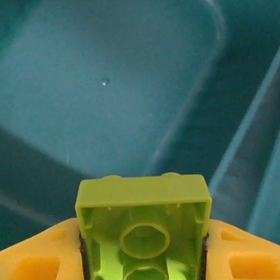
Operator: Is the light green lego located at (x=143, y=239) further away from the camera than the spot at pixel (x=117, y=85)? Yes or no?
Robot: No.
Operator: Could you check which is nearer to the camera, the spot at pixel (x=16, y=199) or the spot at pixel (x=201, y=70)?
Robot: The spot at pixel (x=16, y=199).
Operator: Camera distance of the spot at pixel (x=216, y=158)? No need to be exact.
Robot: About 20 cm.
